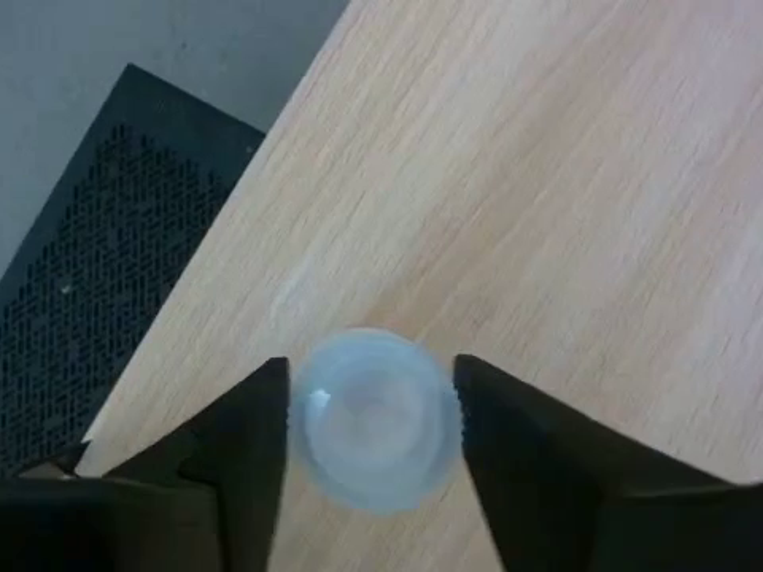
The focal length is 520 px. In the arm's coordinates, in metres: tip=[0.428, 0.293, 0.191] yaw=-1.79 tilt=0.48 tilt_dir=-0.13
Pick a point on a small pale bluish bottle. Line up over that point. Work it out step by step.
Small pale bluish bottle: pixel (367, 421)
Where the gripper would land: (370, 381)
Error right in the picture ≈ -0.002 m
Error up in the picture ≈ -0.006 m
Picture right, in the arm's axes = (cos(yaw), sin(yaw)) = (cos(-1.79), sin(-1.79)) = (-0.217, -0.976)
Picture up, in the arm's axes = (-sin(yaw), cos(yaw)) = (0.976, -0.217)
Move = error right × picture right + error up × picture up = -0.002 × (-0.217, -0.976) + (-0.006) × (0.976, -0.217) = (-0.005, 0.003) m
New position = tip + move = (0.428, 0.293) + (-0.005, 0.003) = (0.423, 0.296) m
Length of the move = √((-0.005)² + 0.003²) = 0.006 m
Already lined up (within 0.02 m)? 0.006 < 0.02, so yes
